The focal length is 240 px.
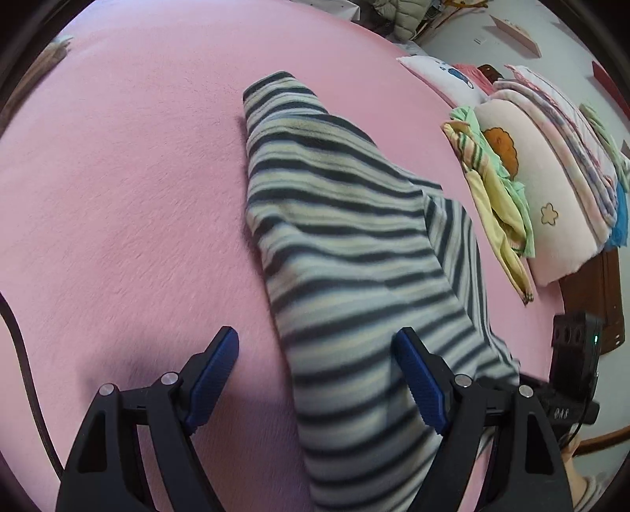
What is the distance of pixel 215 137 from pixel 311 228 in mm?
103

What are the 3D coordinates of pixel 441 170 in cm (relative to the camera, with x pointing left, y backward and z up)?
(-21.5, -34.5, 16.1)

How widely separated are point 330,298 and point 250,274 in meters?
0.047

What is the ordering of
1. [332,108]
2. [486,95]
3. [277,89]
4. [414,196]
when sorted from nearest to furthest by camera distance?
[277,89]
[414,196]
[332,108]
[486,95]

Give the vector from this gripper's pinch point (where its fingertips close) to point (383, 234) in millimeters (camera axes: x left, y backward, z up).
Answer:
(-48, -31, 57)

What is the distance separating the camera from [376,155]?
170 mm

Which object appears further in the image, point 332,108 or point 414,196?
point 332,108

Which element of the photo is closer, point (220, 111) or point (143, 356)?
point (143, 356)

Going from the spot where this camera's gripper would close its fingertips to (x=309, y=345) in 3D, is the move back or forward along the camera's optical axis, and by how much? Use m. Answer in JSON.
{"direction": "back", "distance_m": 0.022}

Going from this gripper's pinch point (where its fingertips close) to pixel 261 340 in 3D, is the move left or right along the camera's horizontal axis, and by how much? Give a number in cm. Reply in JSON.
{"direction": "left", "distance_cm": 2.7}

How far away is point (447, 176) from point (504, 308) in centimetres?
24.9

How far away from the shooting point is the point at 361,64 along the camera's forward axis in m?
0.397

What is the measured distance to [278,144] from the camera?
13.4cm

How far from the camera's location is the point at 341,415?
0.311ft

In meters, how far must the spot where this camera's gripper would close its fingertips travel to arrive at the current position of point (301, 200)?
0.073

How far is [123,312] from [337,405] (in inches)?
4.37

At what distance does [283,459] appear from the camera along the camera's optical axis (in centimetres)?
10.1

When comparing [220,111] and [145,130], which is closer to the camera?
[145,130]

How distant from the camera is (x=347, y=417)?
94 mm

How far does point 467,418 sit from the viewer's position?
0.052 metres

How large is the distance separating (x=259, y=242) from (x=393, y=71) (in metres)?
0.736

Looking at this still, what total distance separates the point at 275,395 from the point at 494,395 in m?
0.104

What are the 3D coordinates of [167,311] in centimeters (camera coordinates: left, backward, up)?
(7.1, -10.2, -2.2)

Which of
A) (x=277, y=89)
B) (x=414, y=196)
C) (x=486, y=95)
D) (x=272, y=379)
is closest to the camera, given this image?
(x=272, y=379)

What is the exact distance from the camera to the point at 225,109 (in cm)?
16.5

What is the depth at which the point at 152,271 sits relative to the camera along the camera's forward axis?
10.4 cm

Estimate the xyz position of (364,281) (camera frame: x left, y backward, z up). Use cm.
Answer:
(-2.8, -13.1, -0.8)
